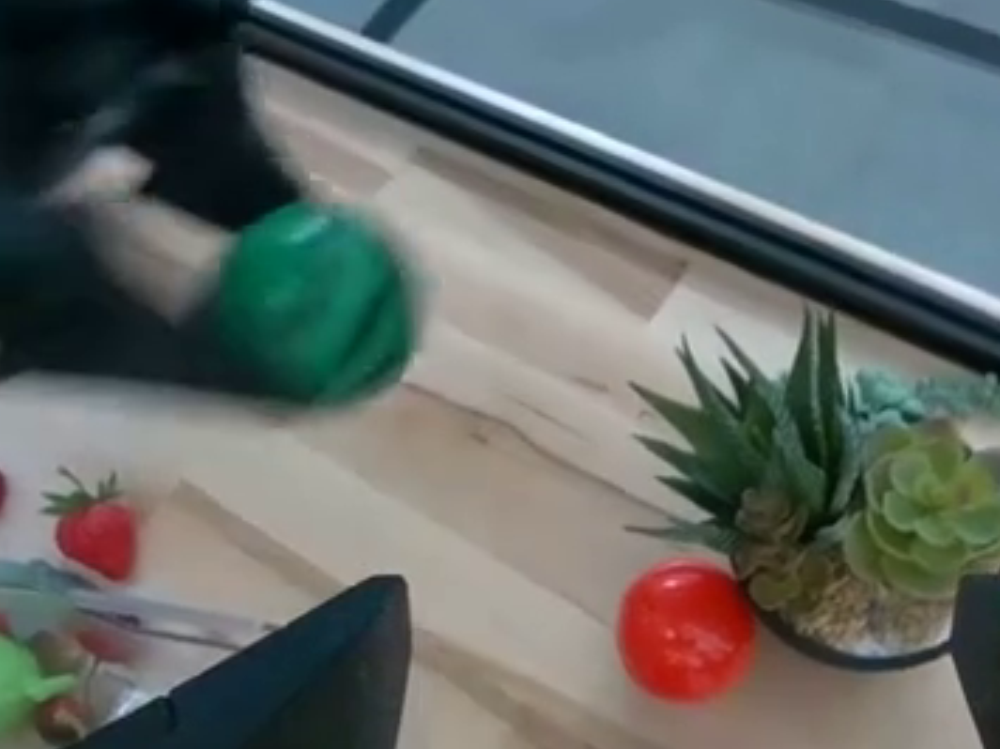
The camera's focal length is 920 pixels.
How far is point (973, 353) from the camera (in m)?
0.411
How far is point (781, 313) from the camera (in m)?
0.441
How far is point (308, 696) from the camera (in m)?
0.076
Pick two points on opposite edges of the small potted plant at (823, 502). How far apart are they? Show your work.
Actual size ≈ 10.9 cm
Opposite edges: (777, 633), (870, 370)
Apparent size = √((870 - 777)² + (633 - 370)²) = 279 px
